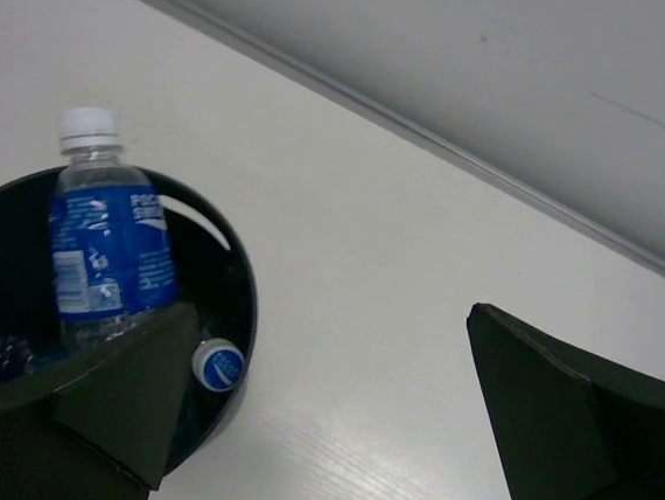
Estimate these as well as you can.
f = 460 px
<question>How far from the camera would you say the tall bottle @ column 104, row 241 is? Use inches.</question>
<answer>9.5 in.</answer>
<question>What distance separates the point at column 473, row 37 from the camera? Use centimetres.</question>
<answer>The point at column 473, row 37 sits about 51.8 cm away.</answer>
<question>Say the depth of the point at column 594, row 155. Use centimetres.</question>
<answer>I'd say 55.9 cm.</answer>
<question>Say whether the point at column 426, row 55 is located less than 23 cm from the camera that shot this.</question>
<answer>no</answer>
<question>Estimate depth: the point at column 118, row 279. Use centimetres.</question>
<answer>Looks like 24.4 cm.</answer>
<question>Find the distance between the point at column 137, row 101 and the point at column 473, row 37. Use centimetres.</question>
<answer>Around 42.2 cm.</answer>
